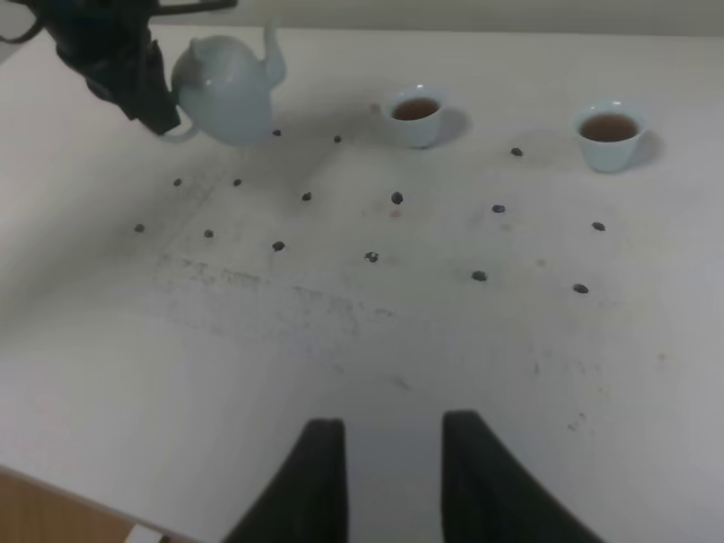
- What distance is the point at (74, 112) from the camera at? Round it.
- About 79 cm.
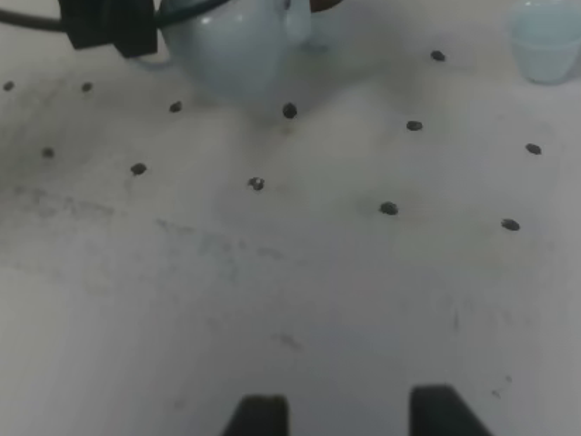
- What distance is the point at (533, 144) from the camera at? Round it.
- About 54 cm.
